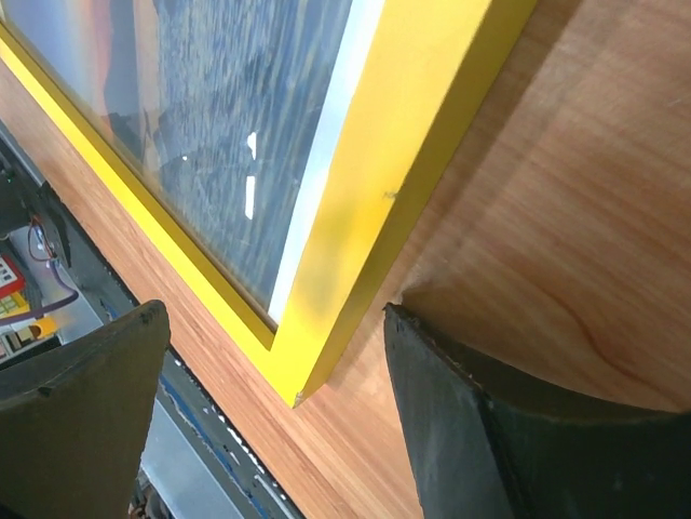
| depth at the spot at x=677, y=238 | 3.5in |
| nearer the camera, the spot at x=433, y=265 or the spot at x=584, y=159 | the spot at x=584, y=159 |
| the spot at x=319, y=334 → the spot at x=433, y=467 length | 2.3in |
